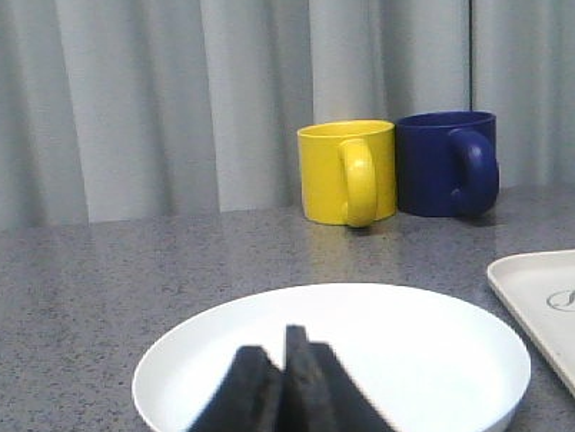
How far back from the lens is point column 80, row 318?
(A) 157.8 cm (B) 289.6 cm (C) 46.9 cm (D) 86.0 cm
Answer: C
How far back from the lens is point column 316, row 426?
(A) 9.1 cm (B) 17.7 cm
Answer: A
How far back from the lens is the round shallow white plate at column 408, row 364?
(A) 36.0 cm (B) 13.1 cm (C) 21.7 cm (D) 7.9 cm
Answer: A
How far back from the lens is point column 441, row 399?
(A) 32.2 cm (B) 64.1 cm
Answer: A
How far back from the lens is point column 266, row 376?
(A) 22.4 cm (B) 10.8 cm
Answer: B
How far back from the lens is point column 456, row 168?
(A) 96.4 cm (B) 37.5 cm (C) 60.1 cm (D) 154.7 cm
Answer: C
